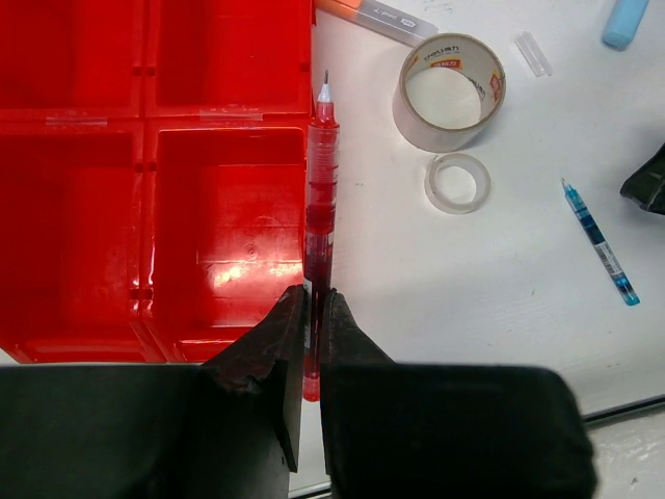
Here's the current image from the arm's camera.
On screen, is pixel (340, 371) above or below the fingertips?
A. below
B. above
A. below
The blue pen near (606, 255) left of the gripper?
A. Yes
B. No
B. No
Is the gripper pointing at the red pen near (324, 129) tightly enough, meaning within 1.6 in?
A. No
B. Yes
A. No
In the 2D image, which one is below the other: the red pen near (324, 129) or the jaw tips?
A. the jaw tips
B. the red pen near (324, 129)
A. the jaw tips
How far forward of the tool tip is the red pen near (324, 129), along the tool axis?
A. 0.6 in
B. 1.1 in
A. 0.6 in
